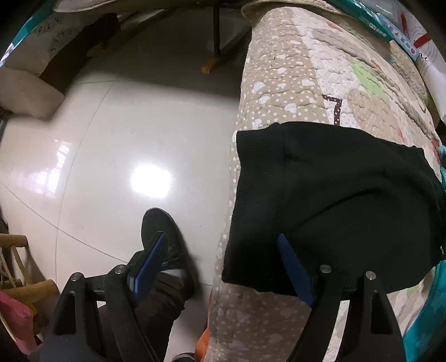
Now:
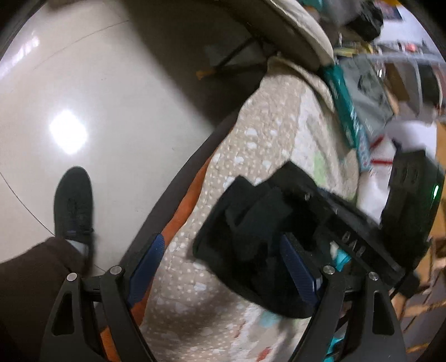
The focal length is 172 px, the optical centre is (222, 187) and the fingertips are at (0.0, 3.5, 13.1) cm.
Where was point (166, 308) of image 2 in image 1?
[227, 319]
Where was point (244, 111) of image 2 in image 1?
[246, 72]
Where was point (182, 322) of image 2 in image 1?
[245, 331]
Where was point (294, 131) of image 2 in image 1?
[304, 53]
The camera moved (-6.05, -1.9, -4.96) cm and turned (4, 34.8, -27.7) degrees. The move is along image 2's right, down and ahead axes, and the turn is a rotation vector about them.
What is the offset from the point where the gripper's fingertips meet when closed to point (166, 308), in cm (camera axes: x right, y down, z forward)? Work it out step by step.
In image 1: (227, 319)
Lens distortion: large, but it mostly cancels out here
Without the rotation = (227, 319) rotated by (-4, -34.8, 27.7) degrees = (5, 343)
Disparity in x = 5 - 166 = -161 px
Pixels from centre = 5 - 222 = -217 px
Depth = (focal length * move right - pixels from centre * move ahead) / disparity = (172 * (-6.05) - (-217) * (-4.96)) / (-161) = (-1040.6 - 1076.32) / (-161) = -2116.92 / (-161) = 13.1 cm
Right of the camera ~ -5.5 cm
Down from the camera ~ 12.0 cm
Offset = (right, down, depth) - fingertips = (-5.5, 12.0, 13.1) - (0.0, 3.5, 13.1) = (-5.5, 8.5, 0.0) cm
Would closing now pinch that exact spot? no
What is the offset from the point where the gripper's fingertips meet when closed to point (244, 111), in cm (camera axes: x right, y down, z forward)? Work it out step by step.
In image 1: (246, 72)
Lens distortion: too large to triangulate
Estimated depth ~ 27.3 cm
Right of the camera ~ 3.8 cm
Down from the camera ~ -13.0 cm
Offset = (right, down, depth) - fingertips = (3.8, -13.0, 27.3) - (0.0, 3.5, 13.1) = (3.8, -16.5, 14.2) cm
Would closing now pinch that exact spot? no
